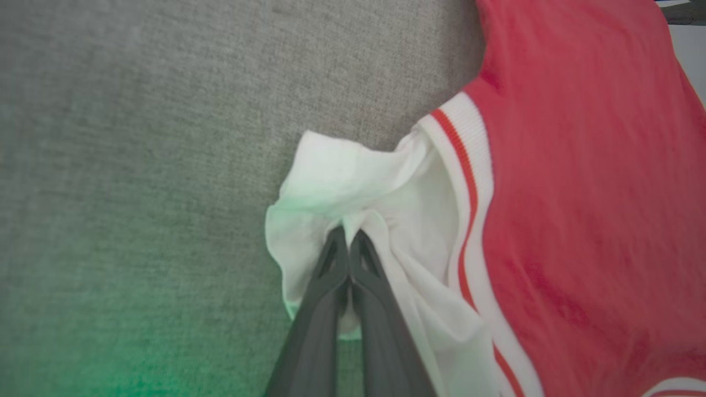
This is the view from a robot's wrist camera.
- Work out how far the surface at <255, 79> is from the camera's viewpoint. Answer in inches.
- 4 in
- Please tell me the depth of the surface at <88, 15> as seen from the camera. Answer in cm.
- 8 cm
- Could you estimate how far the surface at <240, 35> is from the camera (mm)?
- 94 mm
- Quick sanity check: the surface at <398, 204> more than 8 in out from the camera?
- no
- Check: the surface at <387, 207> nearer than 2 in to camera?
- no
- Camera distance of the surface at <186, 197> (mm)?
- 83 mm
